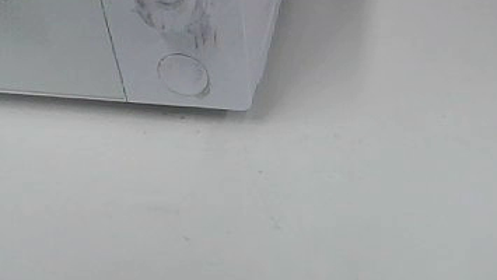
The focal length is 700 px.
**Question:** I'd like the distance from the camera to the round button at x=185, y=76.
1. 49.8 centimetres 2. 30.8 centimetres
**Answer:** 1.

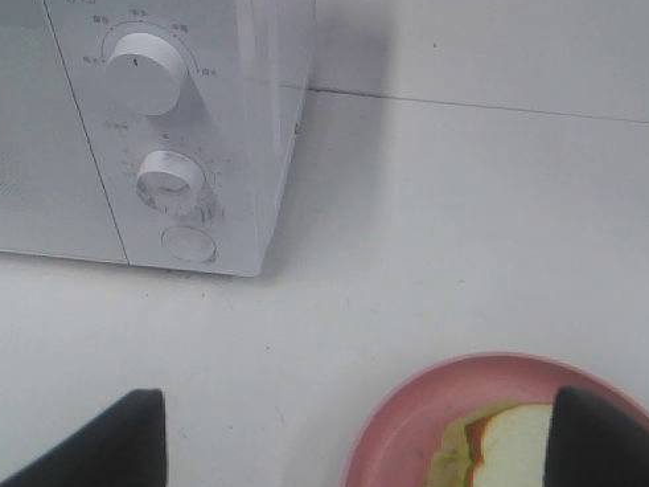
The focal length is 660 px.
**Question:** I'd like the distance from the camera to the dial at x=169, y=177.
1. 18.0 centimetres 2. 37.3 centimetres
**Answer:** 2.

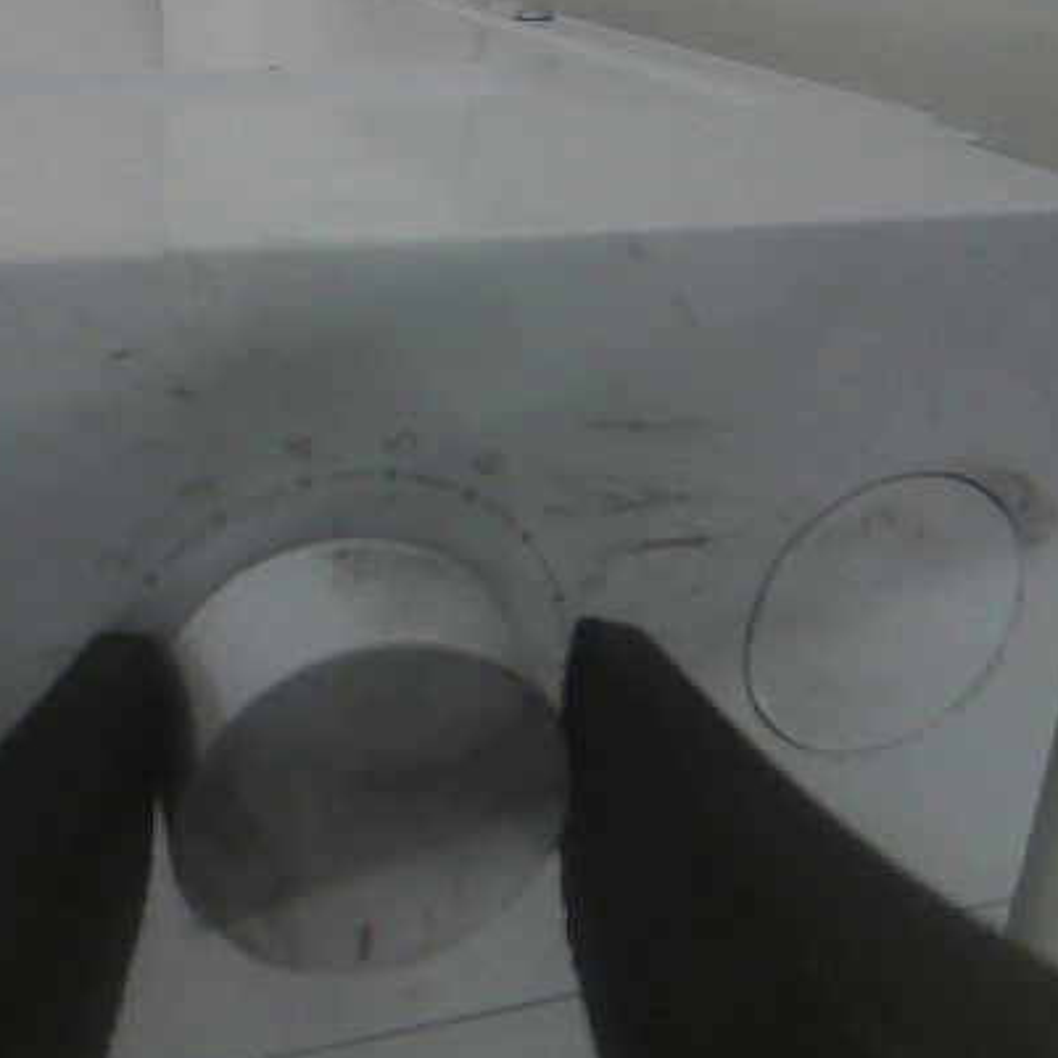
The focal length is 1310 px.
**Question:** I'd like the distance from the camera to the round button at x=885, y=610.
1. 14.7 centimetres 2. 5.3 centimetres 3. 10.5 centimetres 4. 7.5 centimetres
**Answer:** 1.

